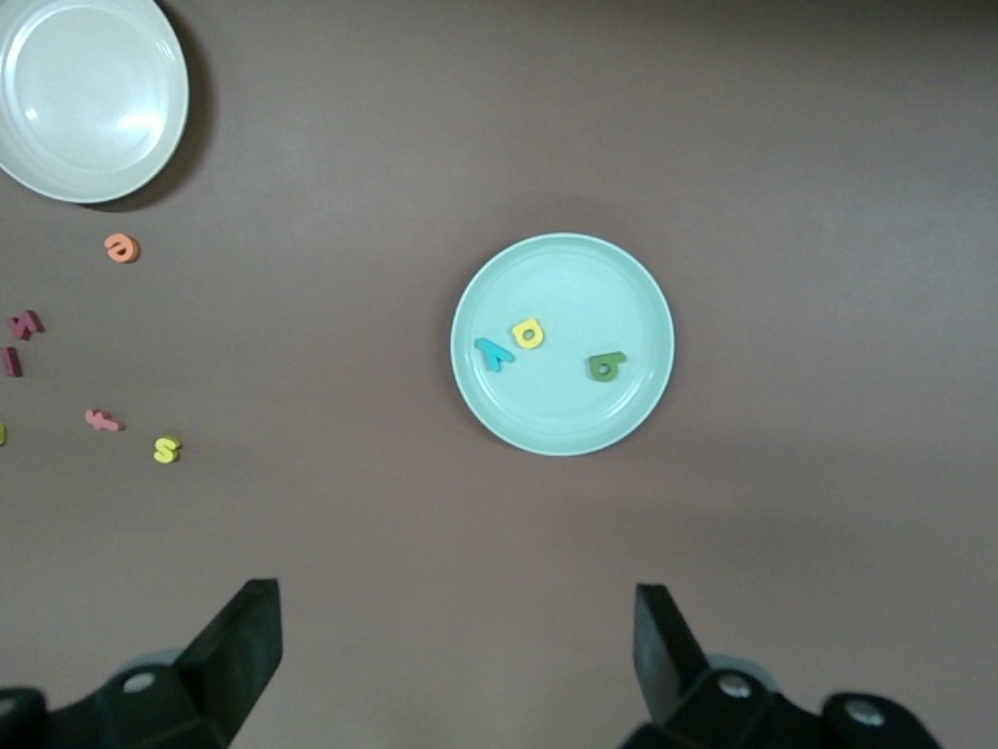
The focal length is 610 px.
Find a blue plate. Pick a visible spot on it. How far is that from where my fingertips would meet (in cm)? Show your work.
Where the fingertips would meet: at (463, 596), depth ≈ 16.4 cm
Blue plate: at (552, 311), depth ≈ 55.2 cm
Forward = object depth - fingertip depth = 55.2 - 16.4 = 38.8 cm
Right of the fingertips ≈ 5.6 cm
Down from the fingertips ≈ -12.0 cm
Total distance = √(forward² + right² + down²) = √(38.8² + 5.6² + (-12.0)²) = 41.0 cm
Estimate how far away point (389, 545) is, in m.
0.597
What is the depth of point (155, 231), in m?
0.557
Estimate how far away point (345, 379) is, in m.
0.573
